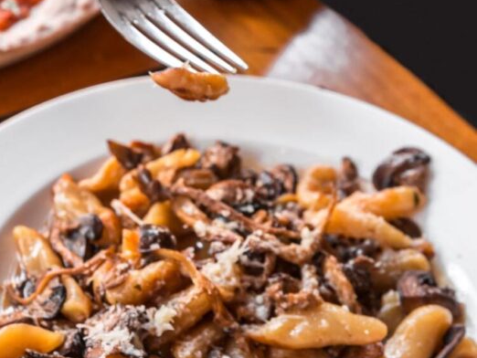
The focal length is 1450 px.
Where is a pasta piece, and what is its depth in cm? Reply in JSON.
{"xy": [318, 329], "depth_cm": 46.9}
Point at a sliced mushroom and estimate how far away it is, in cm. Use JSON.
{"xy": [403, 169], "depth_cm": 52.5}
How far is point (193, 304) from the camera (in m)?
0.470
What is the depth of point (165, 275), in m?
0.481
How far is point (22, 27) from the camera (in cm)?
61.6
